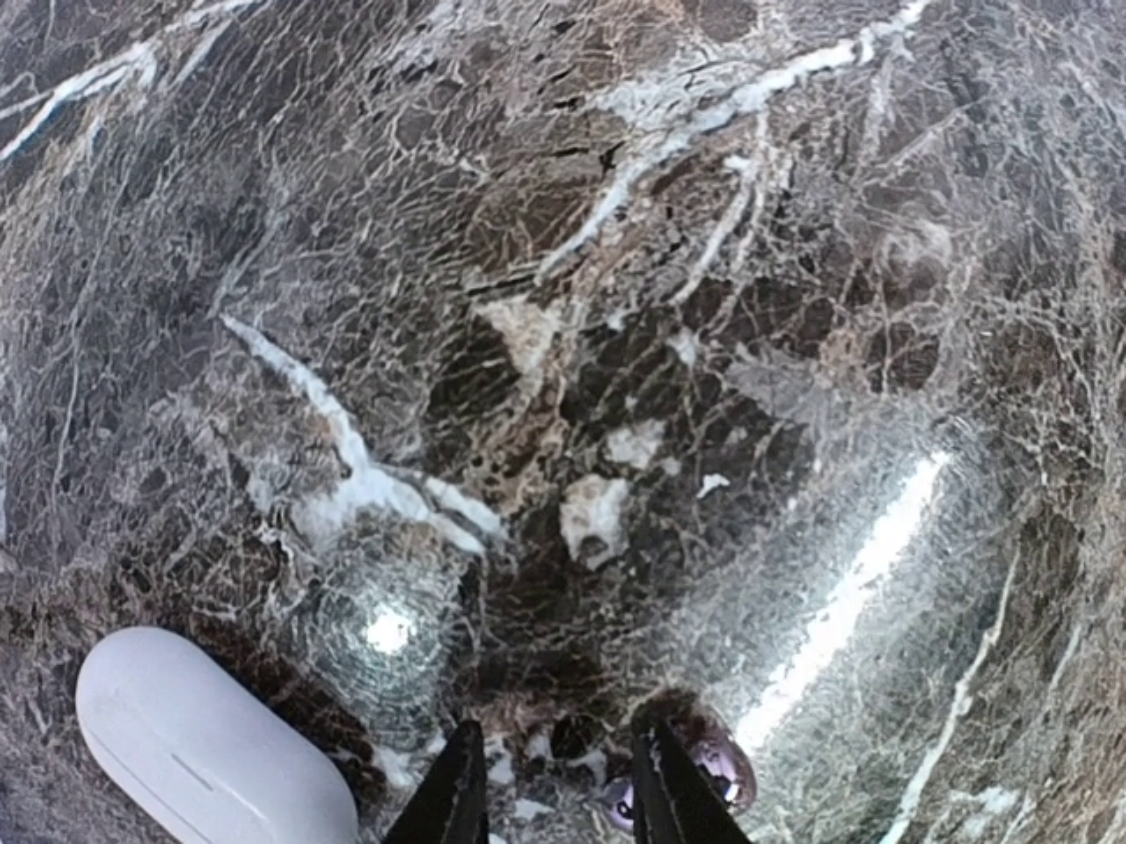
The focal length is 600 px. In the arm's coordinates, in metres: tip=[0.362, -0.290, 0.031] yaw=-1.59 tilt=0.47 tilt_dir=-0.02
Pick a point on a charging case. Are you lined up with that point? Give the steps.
Charging case: pixel (224, 774)
Going straight down, the gripper lands at: (561, 709)
Error right in the image ~ -0.061 m
Error up in the image ~ -0.009 m
Image right, in the arm's axes = (cos(yaw), sin(yaw)) = (cos(-1.59), sin(-1.59)) = (-0.019, -1.000)
Image up, in the arm's axes = (-sin(yaw), cos(yaw)) = (1.000, -0.019)
Move = error right * image right + error up * image up = -0.061 * (-0.019, -1.000) + (-0.009) * (1.000, -0.019) = (-0.008, 0.061) m
Target = tip + move = (0.362, -0.290) + (-0.008, 0.061) = (0.354, -0.229) m
Distance to move = sqrt((-0.008)**2 + 0.061**2) = 0.062 m
Lined up (within 0.02 m)? 0.062 >= 0.02, so no
